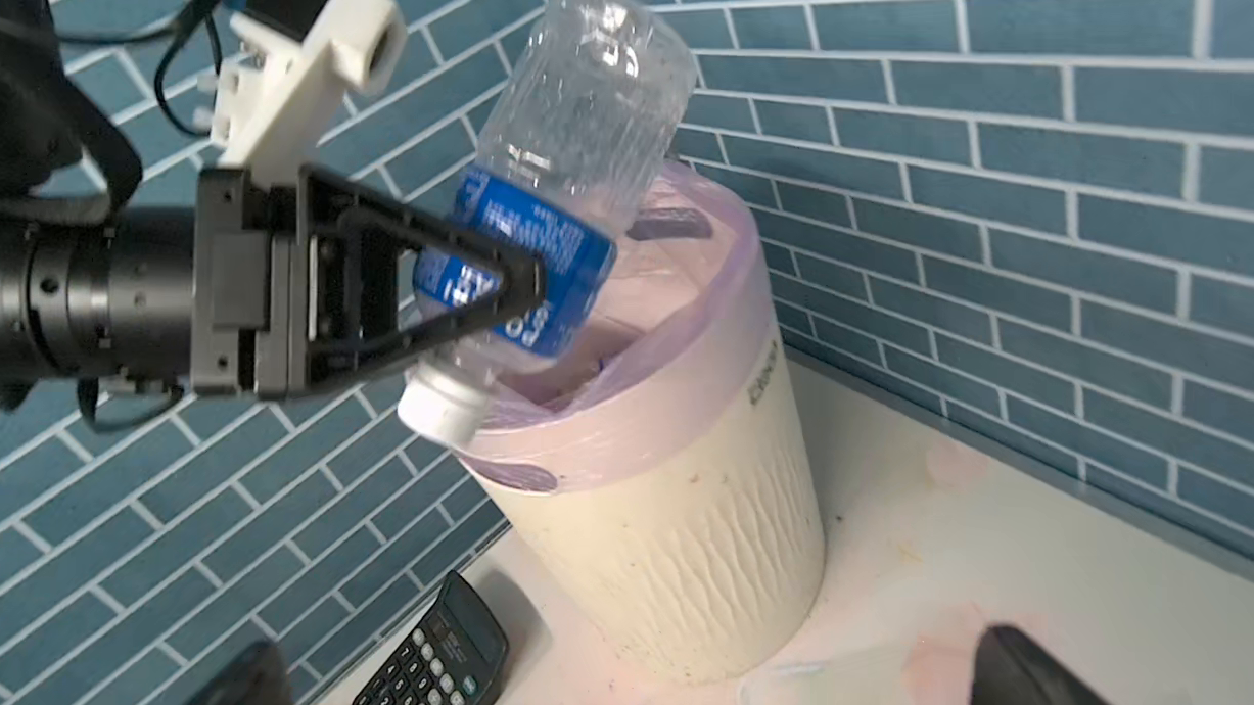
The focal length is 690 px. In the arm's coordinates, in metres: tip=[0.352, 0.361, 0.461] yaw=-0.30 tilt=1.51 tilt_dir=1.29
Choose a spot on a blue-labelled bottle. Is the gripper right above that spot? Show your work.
Blue-labelled bottle: at (568, 191)
Where the gripper would land: below the picture
Offset right in the picture ≈ -0.017 m
Offset up in the picture ≈ 0.164 m
Picture right, in the arm's axes = (cos(yaw), sin(yaw)) = (cos(-0.30), sin(-0.30)) = (0.955, -0.296)
Picture up, in the arm's axes = (-sin(yaw), cos(yaw)) = (0.296, 0.955)
Move = offset right · picture right + offset up · picture up = -0.017 · (0.955, -0.296) + 0.164 · (0.296, 0.955) = (0.032, 0.162) m
Target = tip + move = (0.352, 0.361) + (0.032, 0.162) = (0.384, 0.523) m
Distance to move = √(0.032² + 0.162²) = 0.165 m
Lined up (within 0.02 m)? 0.165 ≥ 0.02, so no
